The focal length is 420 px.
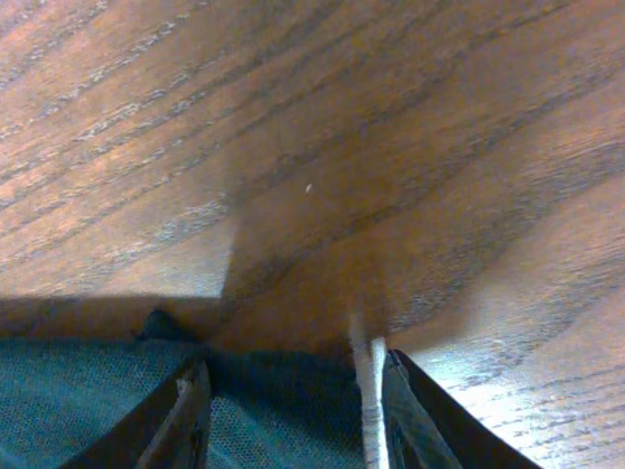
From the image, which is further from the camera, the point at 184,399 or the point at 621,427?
the point at 621,427

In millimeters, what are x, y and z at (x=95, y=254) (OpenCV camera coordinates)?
(-56, 5, 105)

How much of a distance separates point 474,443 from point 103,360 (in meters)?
0.086

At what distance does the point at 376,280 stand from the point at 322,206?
0.069ft

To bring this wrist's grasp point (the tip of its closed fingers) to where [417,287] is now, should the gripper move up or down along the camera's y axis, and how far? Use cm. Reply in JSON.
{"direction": "up", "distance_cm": 2.3}

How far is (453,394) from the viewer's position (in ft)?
0.334

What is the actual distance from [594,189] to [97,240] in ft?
0.371

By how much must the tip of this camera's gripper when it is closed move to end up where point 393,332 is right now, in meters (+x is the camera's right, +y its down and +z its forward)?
(0.024, -0.011, 0.005)

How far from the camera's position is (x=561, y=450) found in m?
0.101

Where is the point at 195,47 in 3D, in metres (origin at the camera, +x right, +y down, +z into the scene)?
(-0.025, -0.040, 0.089)

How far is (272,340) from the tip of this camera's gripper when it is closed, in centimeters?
1.4

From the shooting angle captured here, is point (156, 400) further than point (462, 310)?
No

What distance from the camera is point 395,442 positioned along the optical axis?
82 mm

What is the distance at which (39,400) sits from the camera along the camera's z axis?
10.9cm

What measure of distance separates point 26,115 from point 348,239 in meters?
0.083

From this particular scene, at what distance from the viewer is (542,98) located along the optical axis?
84mm

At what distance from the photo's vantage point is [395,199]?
0.092m

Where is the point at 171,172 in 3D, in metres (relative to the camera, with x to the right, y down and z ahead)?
(-0.033, -0.014, 0.097)

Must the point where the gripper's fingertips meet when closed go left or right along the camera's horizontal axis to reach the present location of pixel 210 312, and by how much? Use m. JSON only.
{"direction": "left", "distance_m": 0.021}

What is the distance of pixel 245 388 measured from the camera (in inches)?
4.00

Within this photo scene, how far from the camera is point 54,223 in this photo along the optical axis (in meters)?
0.105

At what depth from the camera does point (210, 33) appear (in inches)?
3.47

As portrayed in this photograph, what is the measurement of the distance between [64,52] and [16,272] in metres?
0.060

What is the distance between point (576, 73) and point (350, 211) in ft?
0.165

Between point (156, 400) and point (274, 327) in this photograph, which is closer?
point (156, 400)
